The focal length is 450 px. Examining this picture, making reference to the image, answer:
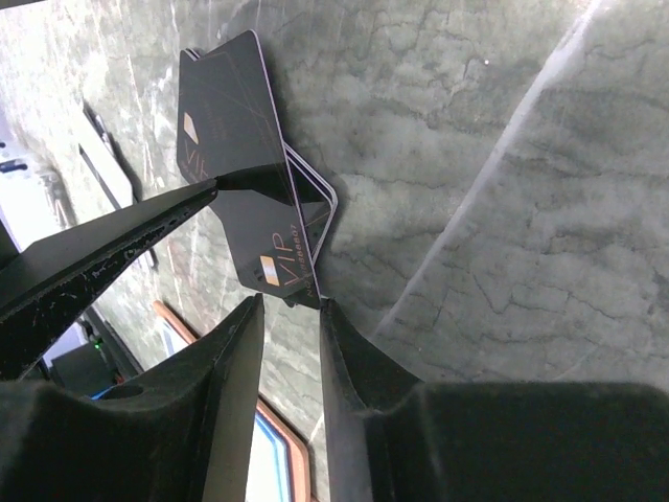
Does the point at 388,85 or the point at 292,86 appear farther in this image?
the point at 292,86

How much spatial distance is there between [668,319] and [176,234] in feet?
0.707

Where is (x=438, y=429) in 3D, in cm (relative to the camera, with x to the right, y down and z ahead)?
(0.7, 1.2, 3.2)

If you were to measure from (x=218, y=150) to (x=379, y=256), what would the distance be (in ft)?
0.253

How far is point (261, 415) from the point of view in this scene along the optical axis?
0.224 meters

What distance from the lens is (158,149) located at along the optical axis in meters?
0.215

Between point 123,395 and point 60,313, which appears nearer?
point 123,395

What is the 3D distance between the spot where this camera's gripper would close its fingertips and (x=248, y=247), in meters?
0.035

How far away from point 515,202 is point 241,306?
0.080 meters

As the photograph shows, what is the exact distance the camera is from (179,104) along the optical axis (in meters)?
0.175

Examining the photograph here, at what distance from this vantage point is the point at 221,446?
0.255 feet

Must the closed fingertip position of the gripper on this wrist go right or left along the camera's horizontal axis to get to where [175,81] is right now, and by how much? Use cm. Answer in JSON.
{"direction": "left", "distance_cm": 4.9}

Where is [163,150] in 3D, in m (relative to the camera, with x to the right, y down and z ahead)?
(-0.082, -0.048, 0.211)

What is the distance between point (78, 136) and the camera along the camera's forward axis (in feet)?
0.983

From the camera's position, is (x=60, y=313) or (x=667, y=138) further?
(x=60, y=313)

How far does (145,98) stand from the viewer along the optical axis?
205mm

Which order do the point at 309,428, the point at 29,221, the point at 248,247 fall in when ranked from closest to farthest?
the point at 248,247, the point at 309,428, the point at 29,221

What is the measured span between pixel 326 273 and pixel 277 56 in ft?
0.219

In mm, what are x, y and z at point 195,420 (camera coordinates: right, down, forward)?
(-19, 24, 62)

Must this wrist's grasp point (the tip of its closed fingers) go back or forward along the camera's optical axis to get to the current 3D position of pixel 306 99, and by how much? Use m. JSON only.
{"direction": "back", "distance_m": 0.024}

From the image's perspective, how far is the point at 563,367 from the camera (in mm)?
96

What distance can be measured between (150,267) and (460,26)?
25.5cm

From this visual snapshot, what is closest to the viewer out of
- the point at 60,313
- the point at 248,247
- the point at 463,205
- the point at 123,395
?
the point at 123,395

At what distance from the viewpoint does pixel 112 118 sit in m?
0.250

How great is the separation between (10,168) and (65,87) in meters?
0.180

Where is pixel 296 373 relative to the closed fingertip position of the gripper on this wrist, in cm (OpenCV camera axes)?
(-0.1, 3.4, 4.1)

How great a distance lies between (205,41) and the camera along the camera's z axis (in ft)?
0.493
